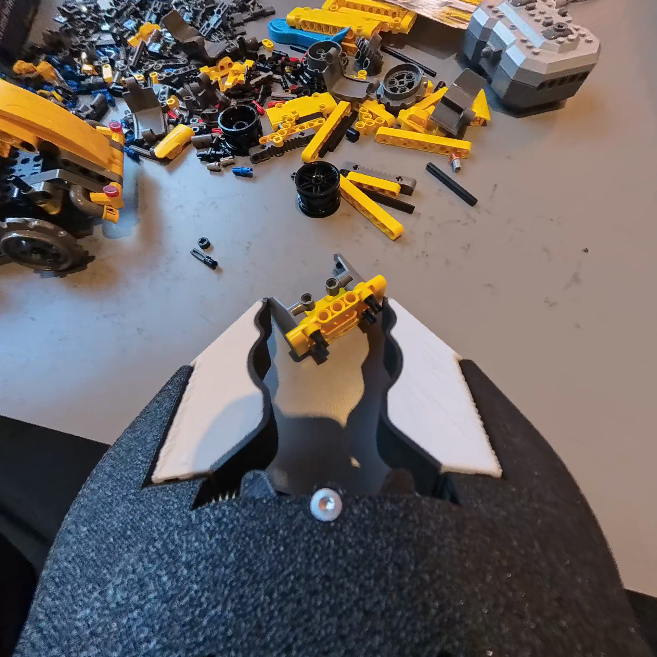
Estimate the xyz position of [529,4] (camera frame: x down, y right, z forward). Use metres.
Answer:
(-0.245, 0.152, 0.208)

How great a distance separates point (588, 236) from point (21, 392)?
35.7cm

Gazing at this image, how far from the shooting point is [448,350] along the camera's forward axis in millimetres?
98

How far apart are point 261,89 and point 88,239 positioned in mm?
190

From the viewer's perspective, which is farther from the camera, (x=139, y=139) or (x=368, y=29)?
(x=368, y=29)

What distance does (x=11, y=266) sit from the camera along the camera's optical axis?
191mm

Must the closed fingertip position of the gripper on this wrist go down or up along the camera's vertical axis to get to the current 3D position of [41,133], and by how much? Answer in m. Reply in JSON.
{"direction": "up", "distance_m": 0.097}

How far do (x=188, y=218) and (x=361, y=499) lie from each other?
214 mm

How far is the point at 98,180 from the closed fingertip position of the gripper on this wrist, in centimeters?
17.4

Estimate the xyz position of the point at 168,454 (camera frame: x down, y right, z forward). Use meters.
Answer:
(0.029, -0.037, 0.064)

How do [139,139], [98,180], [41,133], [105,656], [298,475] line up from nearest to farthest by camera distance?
1. [105,656]
2. [298,475]
3. [41,133]
4. [98,180]
5. [139,139]

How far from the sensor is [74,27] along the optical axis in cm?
29.1

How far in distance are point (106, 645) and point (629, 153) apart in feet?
1.119

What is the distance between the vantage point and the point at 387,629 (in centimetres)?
3.8

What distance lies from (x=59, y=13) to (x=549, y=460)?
60.0 cm

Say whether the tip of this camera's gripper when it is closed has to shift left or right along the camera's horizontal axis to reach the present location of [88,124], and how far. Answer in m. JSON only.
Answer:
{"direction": "left", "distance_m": 0.169}

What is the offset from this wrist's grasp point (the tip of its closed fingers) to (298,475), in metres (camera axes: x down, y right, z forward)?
(0.087, -0.014, -0.017)

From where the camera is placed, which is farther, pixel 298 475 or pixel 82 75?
pixel 82 75

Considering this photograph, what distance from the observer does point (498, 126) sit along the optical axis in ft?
0.713

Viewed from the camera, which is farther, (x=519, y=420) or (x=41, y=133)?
(x=41, y=133)

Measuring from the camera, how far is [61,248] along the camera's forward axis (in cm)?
16.8

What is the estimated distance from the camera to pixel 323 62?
23.8 cm

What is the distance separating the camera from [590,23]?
10.30 inches

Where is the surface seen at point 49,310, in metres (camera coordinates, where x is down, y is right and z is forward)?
(-0.011, -0.180, 0.177)

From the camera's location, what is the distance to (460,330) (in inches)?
6.26

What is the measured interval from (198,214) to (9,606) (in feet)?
0.893

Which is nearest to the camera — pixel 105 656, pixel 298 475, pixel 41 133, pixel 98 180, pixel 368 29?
pixel 105 656
